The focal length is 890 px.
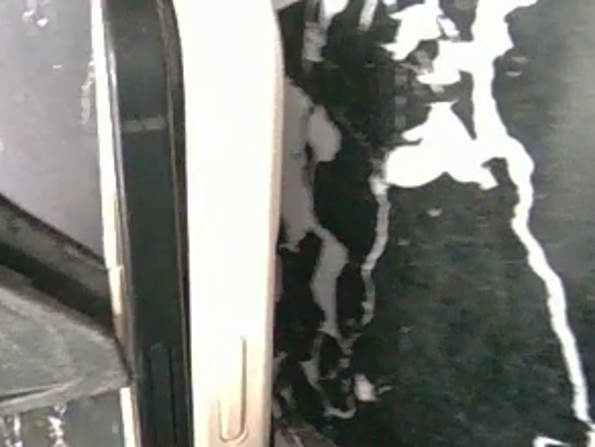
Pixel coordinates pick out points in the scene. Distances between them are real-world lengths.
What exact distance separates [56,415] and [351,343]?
0.156 metres

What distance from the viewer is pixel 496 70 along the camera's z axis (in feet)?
0.394

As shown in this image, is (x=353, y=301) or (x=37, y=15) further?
(x=37, y=15)

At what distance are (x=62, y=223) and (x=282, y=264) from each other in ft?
0.308

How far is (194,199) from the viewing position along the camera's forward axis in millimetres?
130

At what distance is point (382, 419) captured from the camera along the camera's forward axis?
0.152 meters

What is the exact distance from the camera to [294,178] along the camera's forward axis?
0.155 m

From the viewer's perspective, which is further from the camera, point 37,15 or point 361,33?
point 37,15

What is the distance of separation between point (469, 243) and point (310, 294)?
3.8 centimetres

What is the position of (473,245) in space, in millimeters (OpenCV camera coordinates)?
(24, 3, 129)

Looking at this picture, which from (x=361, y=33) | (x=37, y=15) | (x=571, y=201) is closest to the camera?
(x=571, y=201)

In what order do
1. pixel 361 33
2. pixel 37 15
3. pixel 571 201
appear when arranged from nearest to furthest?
1. pixel 571 201
2. pixel 361 33
3. pixel 37 15

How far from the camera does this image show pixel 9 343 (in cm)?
17.4

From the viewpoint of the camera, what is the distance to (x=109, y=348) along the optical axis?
6.92 inches

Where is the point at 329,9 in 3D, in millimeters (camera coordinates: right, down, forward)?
(4, -32, 140)

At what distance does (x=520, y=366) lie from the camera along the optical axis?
5.00 inches

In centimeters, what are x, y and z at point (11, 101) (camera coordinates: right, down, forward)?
(-8.0, -3.4, 24.1)

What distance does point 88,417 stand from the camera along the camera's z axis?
25.5 centimetres

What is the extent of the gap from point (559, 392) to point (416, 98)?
4.4 cm

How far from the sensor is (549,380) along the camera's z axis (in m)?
0.124

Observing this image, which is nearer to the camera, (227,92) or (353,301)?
(227,92)

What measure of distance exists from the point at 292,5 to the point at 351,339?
0.182 feet

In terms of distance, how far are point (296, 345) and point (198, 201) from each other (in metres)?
0.046
